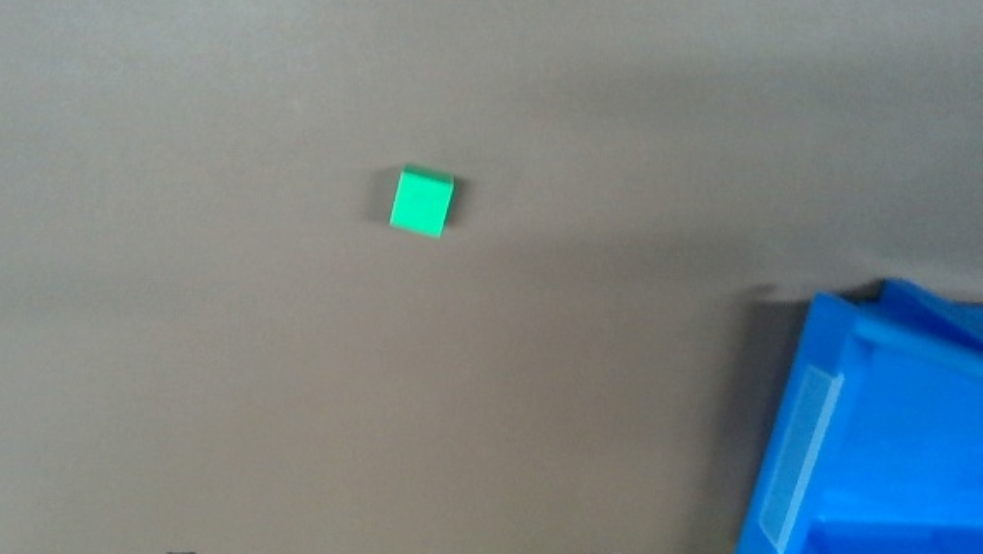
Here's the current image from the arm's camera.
The green cube has a width of 3 cm.
From the lens, the green cube is about 43 cm away.
